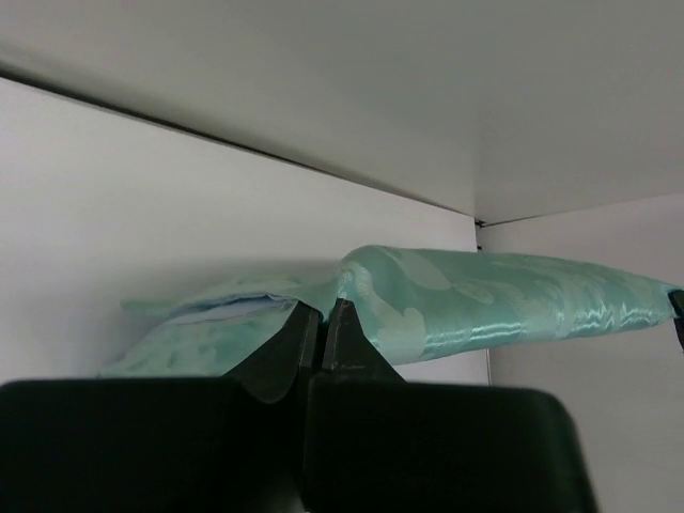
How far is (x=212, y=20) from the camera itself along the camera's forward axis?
330 millimetres

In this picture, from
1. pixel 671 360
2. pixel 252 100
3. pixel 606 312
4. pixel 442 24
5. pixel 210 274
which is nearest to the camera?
pixel 442 24

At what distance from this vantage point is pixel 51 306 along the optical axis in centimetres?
39.3

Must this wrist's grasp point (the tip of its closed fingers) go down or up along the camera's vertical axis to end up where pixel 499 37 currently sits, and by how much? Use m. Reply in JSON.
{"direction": "up", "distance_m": 0.202}

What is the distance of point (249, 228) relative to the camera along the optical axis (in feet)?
1.815

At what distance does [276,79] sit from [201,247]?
21.2 centimetres

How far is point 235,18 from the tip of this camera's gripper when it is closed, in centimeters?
28.5

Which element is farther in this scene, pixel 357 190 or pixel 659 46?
pixel 357 190

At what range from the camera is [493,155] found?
596mm

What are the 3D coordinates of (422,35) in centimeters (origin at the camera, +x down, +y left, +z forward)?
(-18.7, -6.7, 34.6)

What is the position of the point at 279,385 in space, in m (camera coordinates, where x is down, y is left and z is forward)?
(0.022, 0.011, 0.074)

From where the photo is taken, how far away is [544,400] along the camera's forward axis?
0.108 ft

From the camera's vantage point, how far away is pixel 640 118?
0.481 meters

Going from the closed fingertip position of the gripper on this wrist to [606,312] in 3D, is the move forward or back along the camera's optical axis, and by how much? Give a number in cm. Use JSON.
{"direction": "forward", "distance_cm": 21.9}

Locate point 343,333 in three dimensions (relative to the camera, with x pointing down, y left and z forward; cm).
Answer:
(1.9, 0.0, 10.6)

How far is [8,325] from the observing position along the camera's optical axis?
1.213 feet

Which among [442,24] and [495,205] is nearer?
[442,24]

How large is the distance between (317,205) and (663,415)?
713 millimetres

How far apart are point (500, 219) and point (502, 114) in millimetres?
519

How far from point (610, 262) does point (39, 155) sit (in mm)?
936

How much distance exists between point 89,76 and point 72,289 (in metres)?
0.210

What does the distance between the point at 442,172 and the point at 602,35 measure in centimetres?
33.1

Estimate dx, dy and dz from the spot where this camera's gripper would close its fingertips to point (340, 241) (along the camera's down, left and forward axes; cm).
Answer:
(-4.7, -0.4, 51.3)

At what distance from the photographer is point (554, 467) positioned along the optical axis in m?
0.029

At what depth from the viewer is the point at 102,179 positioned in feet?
1.438

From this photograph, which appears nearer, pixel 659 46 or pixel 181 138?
pixel 659 46

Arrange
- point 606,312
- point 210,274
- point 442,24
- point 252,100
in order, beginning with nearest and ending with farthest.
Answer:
point 442,24 → point 606,312 → point 252,100 → point 210,274
